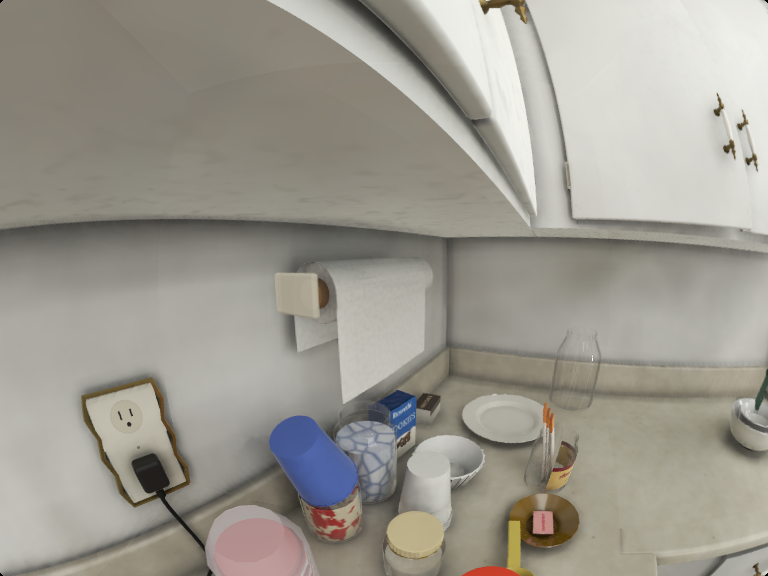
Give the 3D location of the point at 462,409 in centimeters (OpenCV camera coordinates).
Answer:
(21.3, 33.0, 71.5)

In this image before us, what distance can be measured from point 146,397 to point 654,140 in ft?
2.770

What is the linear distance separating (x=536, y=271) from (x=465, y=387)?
1.374 ft

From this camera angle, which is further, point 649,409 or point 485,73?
point 649,409

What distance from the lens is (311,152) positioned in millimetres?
123

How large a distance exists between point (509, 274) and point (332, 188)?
0.754 meters

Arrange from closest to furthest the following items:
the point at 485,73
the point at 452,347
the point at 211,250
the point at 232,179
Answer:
1. the point at 485,73
2. the point at 232,179
3. the point at 211,250
4. the point at 452,347

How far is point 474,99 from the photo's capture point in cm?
10.0

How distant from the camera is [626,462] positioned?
1.212 feet

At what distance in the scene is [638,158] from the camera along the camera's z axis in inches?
13.35

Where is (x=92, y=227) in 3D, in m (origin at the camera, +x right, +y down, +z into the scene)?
(-0.282, -0.059, 0.172)

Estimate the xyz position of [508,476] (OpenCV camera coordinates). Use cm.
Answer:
(24.0, 36.3, 43.6)

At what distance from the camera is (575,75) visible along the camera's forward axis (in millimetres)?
375

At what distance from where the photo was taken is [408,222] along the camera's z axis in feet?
1.506

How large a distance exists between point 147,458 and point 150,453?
0.011 m

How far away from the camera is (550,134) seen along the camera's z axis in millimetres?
452

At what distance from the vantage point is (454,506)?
38.2cm

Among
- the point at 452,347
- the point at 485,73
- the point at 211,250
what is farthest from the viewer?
the point at 452,347

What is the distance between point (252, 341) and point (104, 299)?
200 mm

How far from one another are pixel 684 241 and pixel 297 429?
93.8 centimetres

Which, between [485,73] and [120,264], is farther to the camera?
[120,264]

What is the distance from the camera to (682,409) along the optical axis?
44.9 centimetres

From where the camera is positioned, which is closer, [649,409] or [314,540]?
[314,540]
